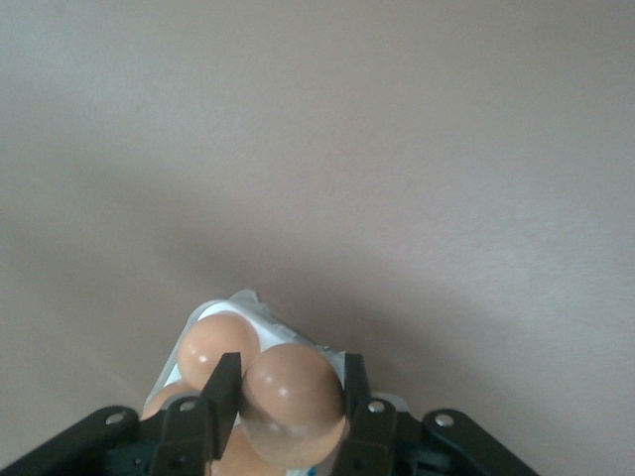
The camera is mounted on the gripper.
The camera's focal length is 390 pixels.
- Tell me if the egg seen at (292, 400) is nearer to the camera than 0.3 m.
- yes
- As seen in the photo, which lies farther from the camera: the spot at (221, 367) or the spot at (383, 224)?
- the spot at (383, 224)
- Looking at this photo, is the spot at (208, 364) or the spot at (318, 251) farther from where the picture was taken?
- the spot at (318, 251)
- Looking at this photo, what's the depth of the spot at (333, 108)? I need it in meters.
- 0.257 m
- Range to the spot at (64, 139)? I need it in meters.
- 0.328 m
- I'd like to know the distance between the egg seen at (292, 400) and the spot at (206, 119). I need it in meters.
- 0.224 m
